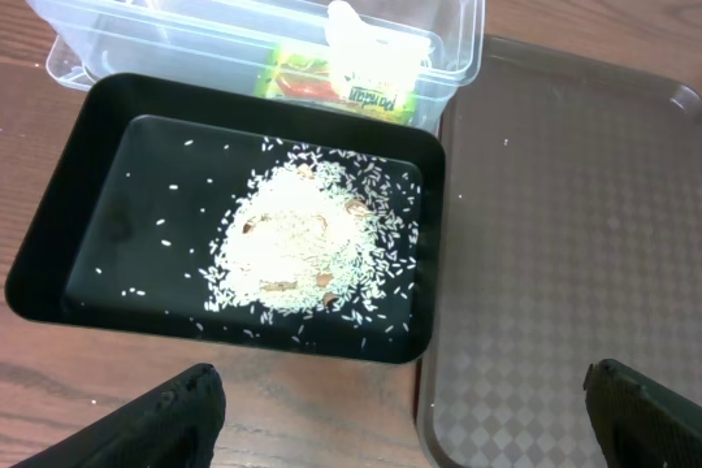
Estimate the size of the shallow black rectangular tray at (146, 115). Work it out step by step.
Real size: about 27.3 cm
Edge pixels: (46, 193), (438, 240)
Apparent size = sqrt((438 - 46)^2 + (240 - 193)^2) = 395 px
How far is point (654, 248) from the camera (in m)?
0.396
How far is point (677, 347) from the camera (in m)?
0.368
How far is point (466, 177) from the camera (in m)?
0.384
